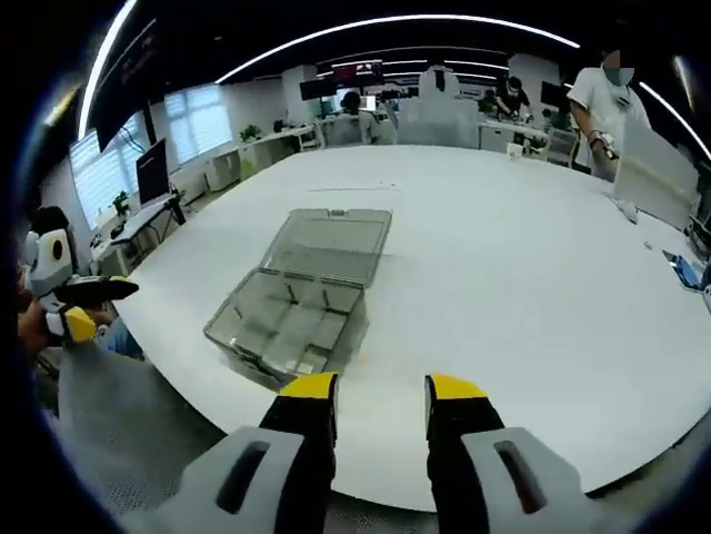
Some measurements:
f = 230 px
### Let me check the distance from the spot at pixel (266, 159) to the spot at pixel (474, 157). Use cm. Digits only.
378

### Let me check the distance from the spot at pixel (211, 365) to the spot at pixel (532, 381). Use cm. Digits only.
37

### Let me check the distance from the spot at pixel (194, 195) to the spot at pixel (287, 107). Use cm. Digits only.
325

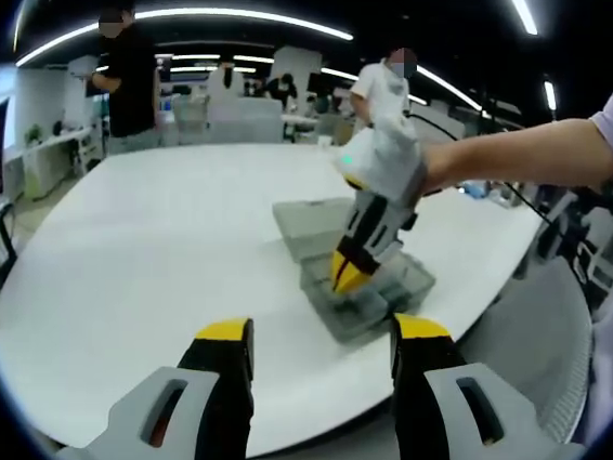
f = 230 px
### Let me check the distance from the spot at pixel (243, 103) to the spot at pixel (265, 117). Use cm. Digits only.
17

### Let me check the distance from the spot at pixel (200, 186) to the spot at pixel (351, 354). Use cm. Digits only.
56

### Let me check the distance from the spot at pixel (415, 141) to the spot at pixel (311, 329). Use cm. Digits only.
23

